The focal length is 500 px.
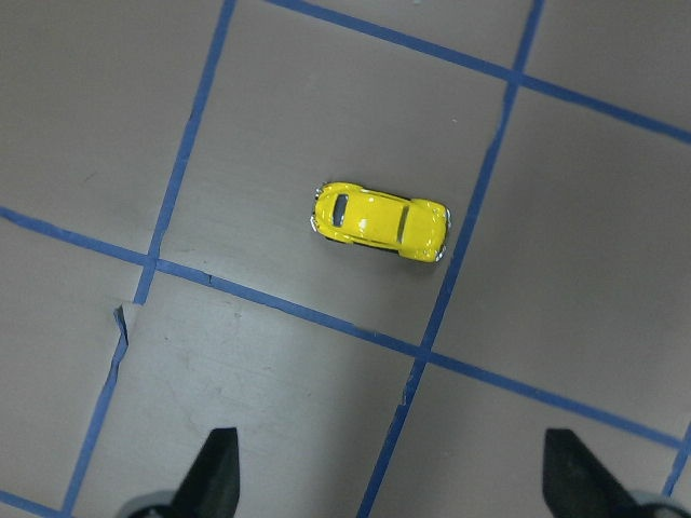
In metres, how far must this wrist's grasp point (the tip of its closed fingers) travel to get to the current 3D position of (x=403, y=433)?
0.285

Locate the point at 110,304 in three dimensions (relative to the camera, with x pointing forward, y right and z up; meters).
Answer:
(0.422, -0.203, -0.039)

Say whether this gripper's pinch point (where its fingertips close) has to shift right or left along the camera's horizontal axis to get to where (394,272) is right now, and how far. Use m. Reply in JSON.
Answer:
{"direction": "right", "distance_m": 0.026}

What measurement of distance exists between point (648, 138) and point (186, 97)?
38.6 cm

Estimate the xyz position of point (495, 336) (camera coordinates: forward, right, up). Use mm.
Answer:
(424, 123, -66)

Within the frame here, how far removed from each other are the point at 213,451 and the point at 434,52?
373mm

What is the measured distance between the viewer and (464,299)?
0.423 metres

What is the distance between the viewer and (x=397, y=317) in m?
0.424

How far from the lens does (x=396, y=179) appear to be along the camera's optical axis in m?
0.419

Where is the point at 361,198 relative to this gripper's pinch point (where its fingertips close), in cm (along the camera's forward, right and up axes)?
(22.5, -0.3, 10.5)

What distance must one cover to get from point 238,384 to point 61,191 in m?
0.220

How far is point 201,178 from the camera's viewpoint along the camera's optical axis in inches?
16.42

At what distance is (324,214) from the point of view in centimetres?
39.4

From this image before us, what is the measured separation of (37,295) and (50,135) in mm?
135

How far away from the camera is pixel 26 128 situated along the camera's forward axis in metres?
0.414

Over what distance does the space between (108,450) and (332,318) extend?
224 mm

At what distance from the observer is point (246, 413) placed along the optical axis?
42.7 cm

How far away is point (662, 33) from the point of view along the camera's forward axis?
412 millimetres

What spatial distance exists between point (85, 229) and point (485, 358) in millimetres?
355

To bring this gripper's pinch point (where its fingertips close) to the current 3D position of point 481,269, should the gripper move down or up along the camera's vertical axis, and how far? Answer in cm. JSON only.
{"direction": "up", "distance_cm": 4.9}

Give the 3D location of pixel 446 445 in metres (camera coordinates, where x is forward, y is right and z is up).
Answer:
(0.429, 0.083, -0.161)

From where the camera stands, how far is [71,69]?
1.352 feet
